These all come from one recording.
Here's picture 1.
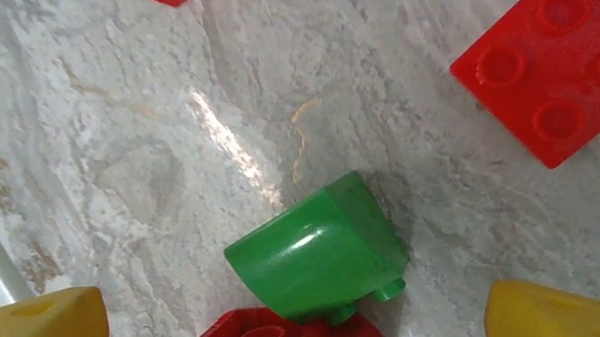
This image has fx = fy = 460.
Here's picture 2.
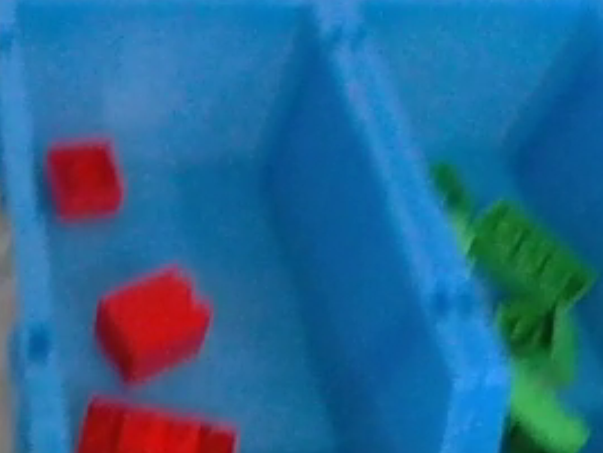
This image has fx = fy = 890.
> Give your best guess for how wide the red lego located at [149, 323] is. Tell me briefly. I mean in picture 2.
Best guess: 50 millimetres.
